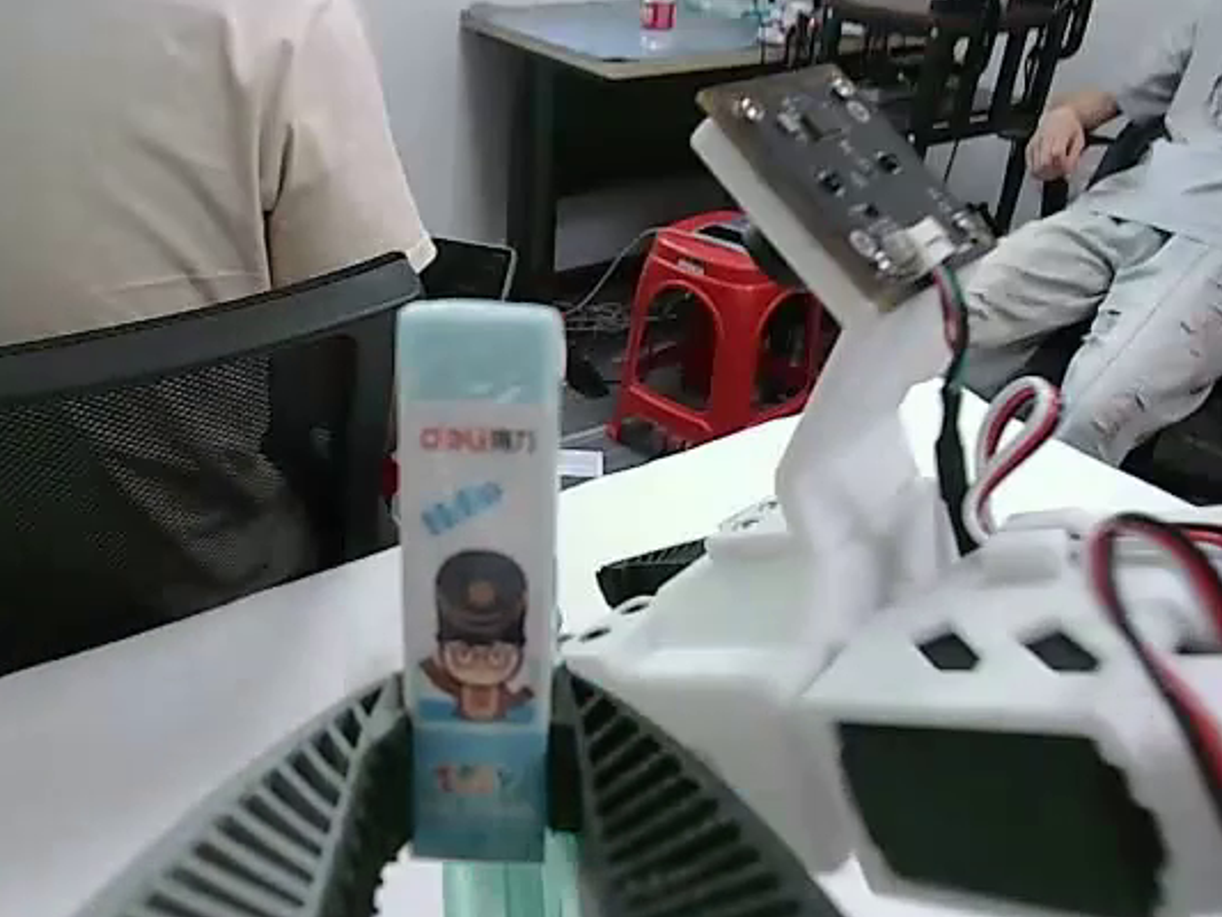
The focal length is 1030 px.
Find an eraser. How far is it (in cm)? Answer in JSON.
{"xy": [482, 542], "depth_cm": 12.0}
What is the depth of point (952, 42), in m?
1.740
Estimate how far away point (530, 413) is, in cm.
11.9
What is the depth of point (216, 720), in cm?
49.0
